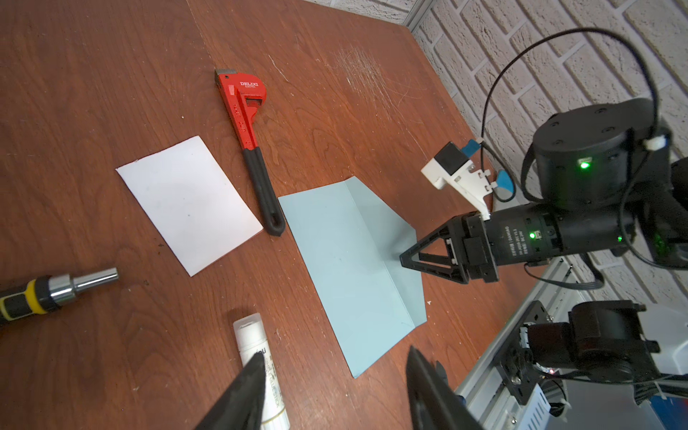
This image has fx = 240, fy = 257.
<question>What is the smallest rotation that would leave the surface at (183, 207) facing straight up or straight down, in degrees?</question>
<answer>approximately 4°</answer>
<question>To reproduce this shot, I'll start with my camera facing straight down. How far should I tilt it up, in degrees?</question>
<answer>approximately 38°</answer>
